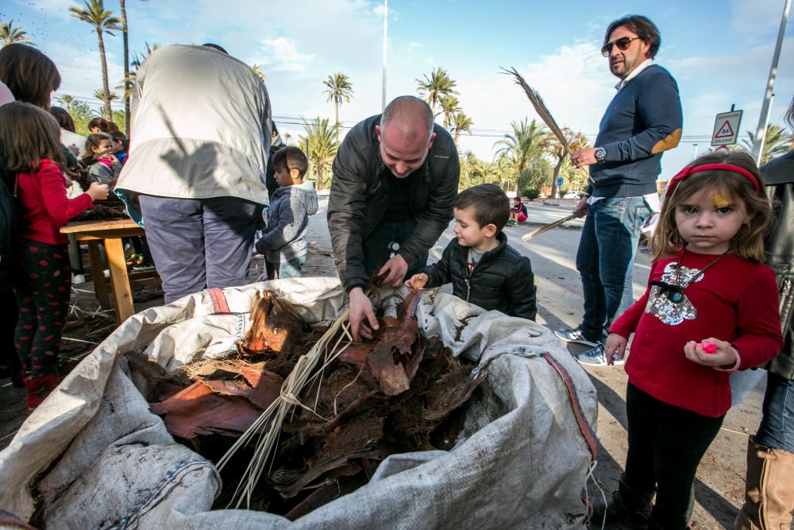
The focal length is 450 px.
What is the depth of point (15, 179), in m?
1.577
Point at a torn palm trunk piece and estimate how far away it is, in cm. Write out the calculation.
Pixel: (220, 403)
Opposite edges: (164, 420), (282, 382)
Apparent span = √((282 - 164)² + (420 - 382)²) = 124 px
Real span ≈ 32.0 cm
Depth = focal length · real span / apparent span = 450 · 32.0 / 124 = 116.1 cm
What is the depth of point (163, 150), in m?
1.484
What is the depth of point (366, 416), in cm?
111.7
